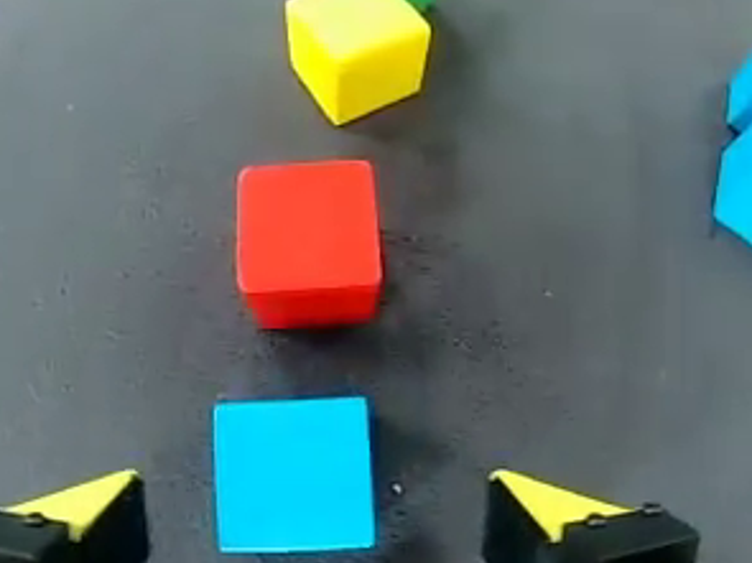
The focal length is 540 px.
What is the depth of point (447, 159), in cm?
15.2
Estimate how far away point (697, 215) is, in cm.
14.7
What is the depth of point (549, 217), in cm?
14.6
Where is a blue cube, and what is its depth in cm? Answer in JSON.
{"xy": [296, 475], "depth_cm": 9.7}
